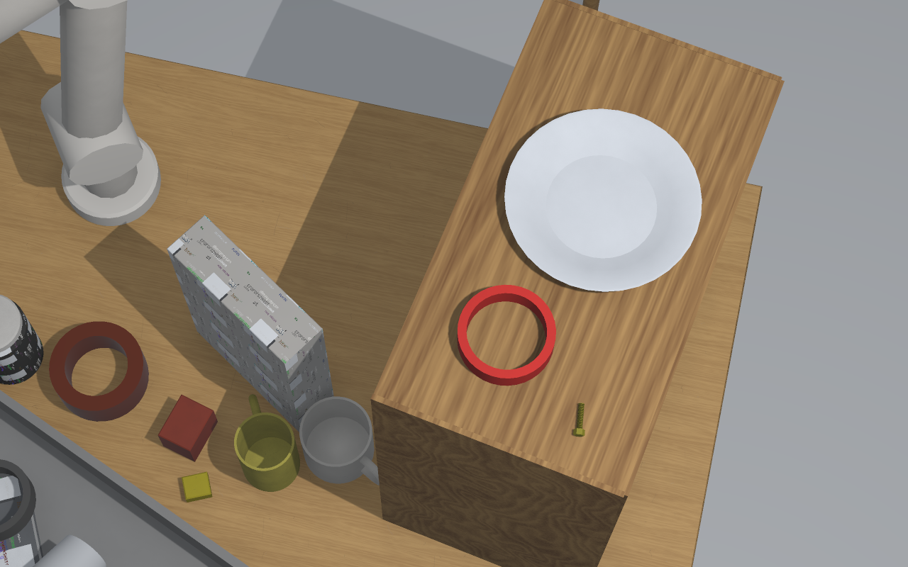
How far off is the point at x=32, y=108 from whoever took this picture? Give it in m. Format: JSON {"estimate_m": 2.44}
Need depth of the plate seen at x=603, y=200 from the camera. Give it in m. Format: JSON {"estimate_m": 1.84}
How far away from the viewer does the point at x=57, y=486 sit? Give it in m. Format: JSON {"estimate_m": 2.27}
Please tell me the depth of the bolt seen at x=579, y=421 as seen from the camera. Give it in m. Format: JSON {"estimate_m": 1.77}
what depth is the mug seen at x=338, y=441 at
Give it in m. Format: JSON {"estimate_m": 2.29}
